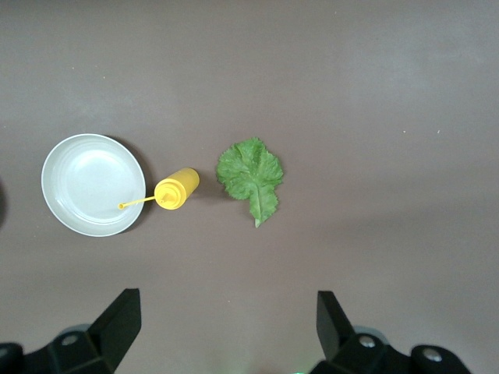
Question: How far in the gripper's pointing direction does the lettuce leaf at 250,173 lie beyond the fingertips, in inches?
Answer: That'd be 16.2 inches.

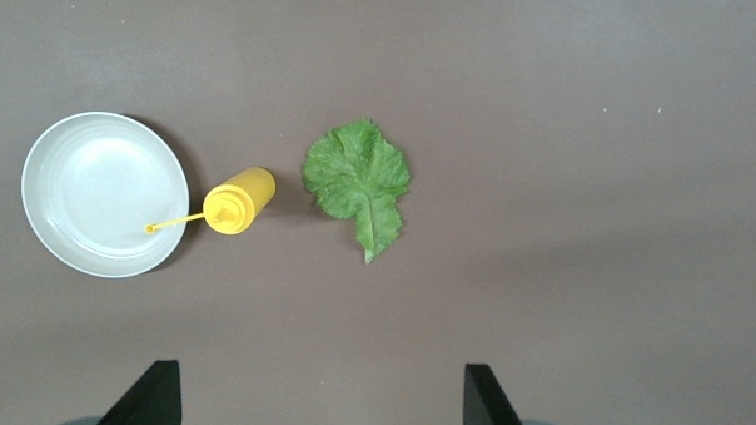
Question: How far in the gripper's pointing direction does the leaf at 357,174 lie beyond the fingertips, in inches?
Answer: That'd be 16.2 inches.

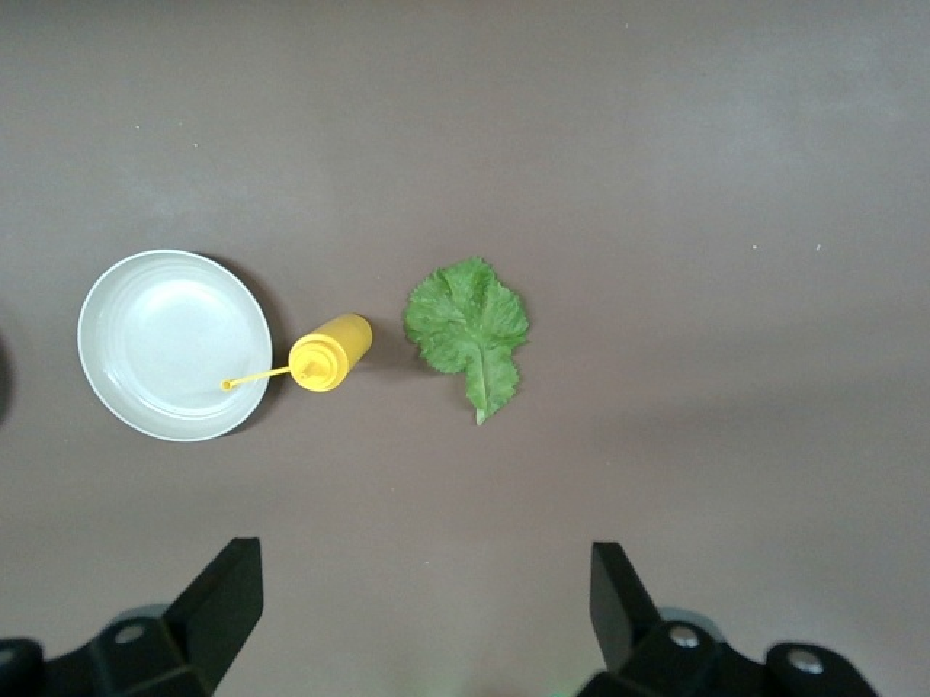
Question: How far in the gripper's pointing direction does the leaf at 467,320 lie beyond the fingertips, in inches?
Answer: That'd be 16.2 inches.

